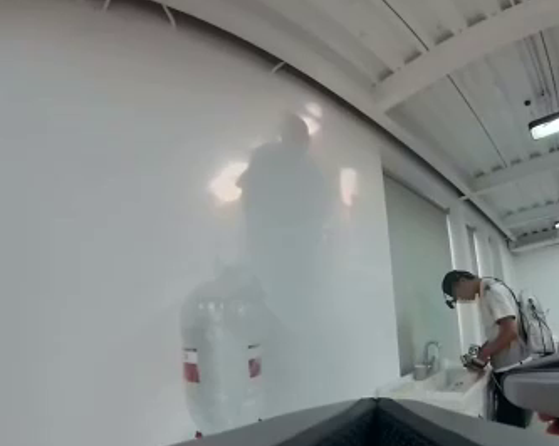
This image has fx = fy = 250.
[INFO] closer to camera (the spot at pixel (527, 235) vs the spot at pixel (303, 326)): The spot at pixel (303, 326).
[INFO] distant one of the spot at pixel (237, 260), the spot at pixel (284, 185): The spot at pixel (284, 185).
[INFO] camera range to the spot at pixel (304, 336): 109.0 centimetres.
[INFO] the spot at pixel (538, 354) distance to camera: 74.1 centimetres.
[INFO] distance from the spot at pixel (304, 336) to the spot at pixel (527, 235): 505.6 centimetres.
